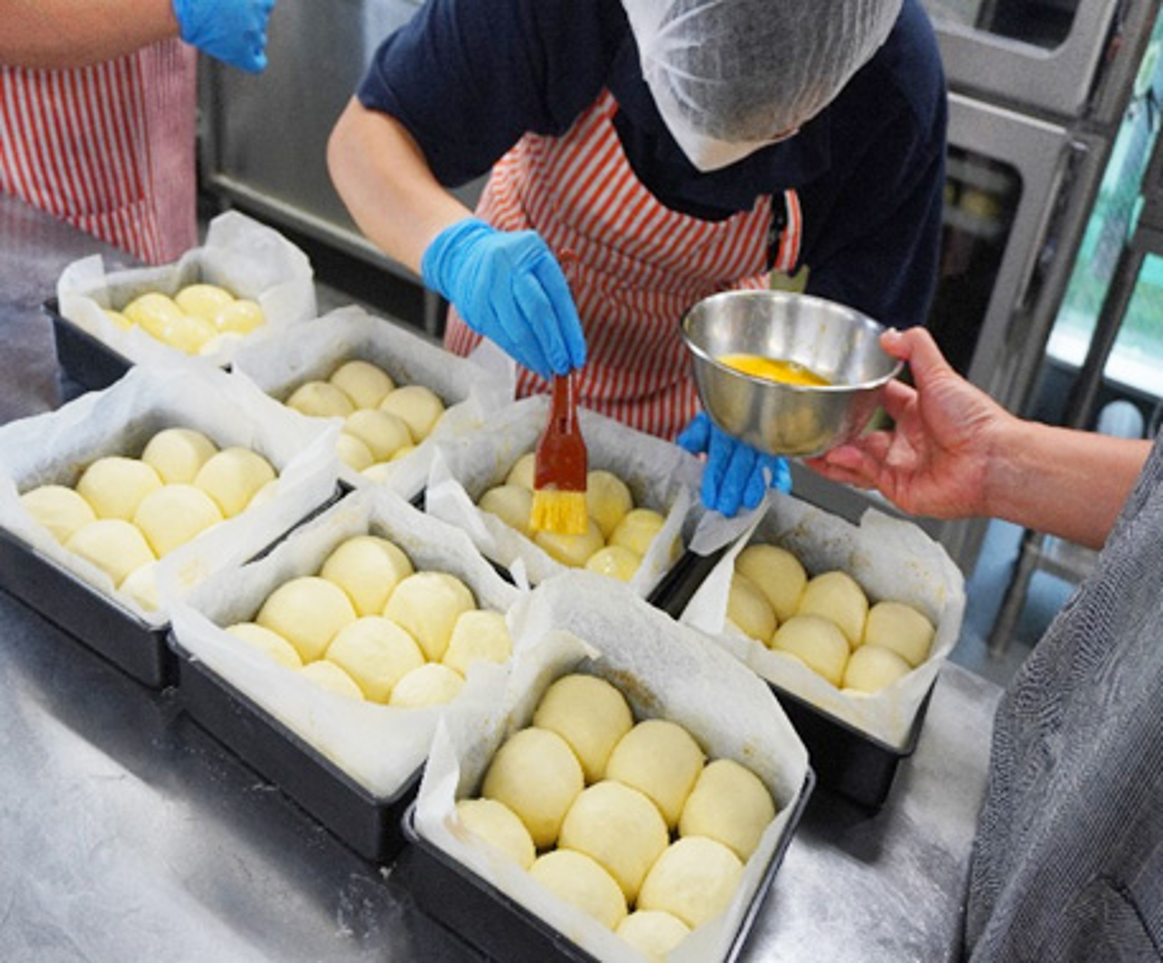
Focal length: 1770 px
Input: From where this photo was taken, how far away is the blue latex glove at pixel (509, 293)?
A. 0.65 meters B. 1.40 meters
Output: B. 1.40 meters
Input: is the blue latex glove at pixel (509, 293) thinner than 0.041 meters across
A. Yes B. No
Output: B. No
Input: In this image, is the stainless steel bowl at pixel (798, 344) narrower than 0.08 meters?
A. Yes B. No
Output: B. No
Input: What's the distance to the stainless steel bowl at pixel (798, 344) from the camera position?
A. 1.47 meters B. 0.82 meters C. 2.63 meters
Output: A. 1.47 meters
